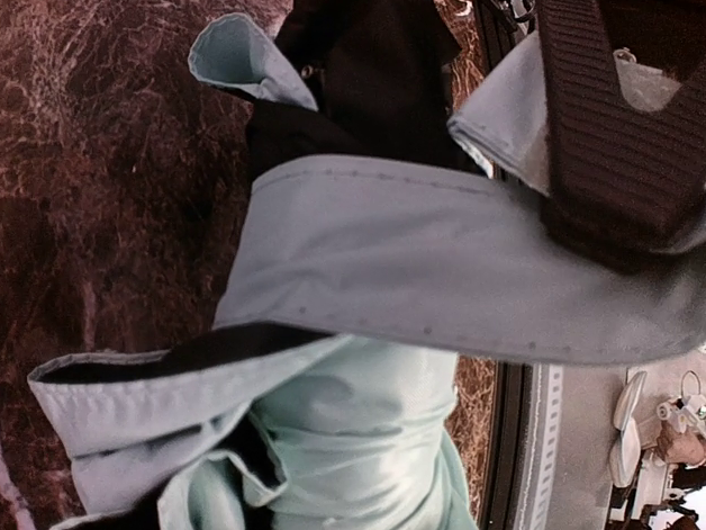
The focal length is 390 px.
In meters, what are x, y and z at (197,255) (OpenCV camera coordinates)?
(-0.045, -0.003, 0.106)

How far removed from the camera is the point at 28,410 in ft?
0.221

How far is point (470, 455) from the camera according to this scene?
0.613 feet

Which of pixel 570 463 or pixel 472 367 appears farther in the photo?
pixel 570 463

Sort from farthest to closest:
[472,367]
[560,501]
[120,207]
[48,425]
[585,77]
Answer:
[560,501] > [472,367] > [120,207] > [48,425] > [585,77]

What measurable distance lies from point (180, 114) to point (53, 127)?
0.132 ft

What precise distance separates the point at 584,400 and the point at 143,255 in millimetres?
412

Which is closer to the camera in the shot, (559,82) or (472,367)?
(559,82)

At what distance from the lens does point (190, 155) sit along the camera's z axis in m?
0.107

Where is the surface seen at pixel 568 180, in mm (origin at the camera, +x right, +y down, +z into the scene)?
(23, -9, 37)

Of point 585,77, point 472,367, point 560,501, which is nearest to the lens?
point 585,77

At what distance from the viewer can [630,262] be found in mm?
36

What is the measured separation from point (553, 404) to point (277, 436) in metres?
0.288

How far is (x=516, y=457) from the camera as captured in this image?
0.741 ft

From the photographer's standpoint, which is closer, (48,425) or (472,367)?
(48,425)

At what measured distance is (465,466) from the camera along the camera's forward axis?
0.597ft

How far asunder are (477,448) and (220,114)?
0.668 ft

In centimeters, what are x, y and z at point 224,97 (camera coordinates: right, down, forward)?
(-4.3, -5.7, 11.7)

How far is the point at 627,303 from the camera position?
0.035m

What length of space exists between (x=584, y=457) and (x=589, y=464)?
3.7 cm

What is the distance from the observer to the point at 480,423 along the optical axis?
0.644 feet

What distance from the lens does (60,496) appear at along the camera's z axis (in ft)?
0.221

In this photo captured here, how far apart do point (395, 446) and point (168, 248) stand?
0.080m
